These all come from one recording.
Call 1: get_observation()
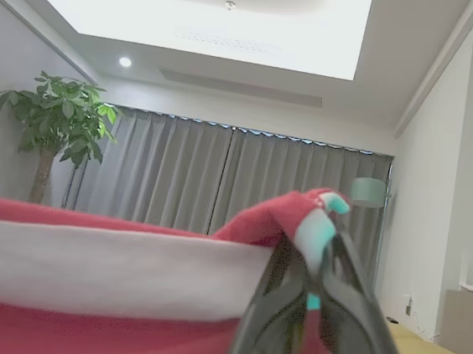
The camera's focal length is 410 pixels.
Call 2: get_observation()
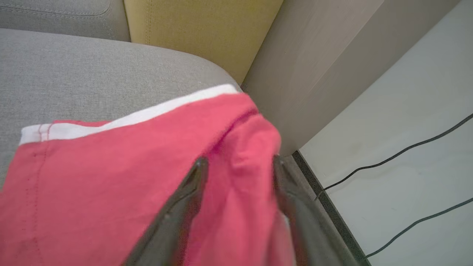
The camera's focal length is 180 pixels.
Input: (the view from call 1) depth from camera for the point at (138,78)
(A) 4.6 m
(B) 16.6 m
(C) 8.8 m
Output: A
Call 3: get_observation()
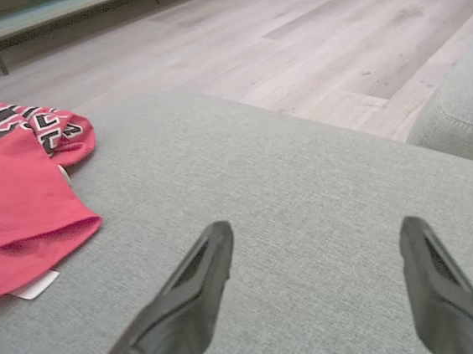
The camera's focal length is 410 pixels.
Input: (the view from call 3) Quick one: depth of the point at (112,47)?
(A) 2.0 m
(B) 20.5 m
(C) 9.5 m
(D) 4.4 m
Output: A
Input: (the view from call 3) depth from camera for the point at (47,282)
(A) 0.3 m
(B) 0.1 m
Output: A
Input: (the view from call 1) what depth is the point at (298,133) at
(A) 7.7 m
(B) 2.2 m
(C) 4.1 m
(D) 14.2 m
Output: C
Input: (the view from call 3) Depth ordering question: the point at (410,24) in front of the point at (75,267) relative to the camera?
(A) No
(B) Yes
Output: A
